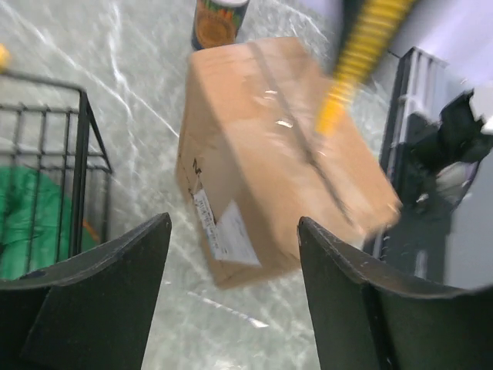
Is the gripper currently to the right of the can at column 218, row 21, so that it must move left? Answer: Yes
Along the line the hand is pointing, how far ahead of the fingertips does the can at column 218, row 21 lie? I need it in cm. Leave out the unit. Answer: 37.1
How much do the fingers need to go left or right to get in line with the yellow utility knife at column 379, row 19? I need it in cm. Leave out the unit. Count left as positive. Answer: -6.5
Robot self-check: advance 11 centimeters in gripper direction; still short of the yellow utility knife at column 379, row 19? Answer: No
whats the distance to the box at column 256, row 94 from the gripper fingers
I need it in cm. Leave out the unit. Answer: 10.7
